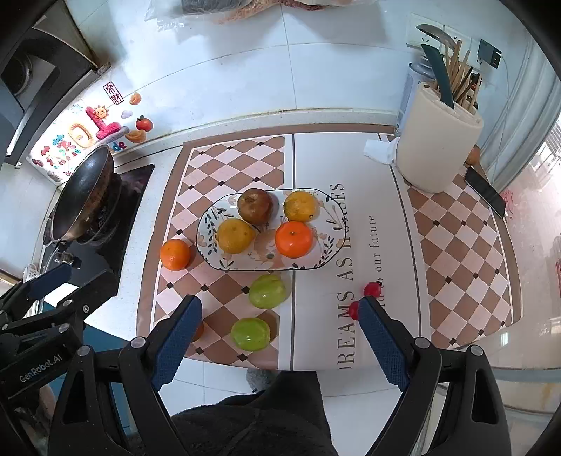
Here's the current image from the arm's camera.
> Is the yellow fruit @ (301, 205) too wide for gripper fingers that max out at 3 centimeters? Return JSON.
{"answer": true}
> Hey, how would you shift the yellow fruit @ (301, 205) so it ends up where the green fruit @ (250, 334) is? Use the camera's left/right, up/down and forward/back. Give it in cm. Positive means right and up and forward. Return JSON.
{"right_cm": -8.0, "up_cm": -20.0, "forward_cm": -6.1}
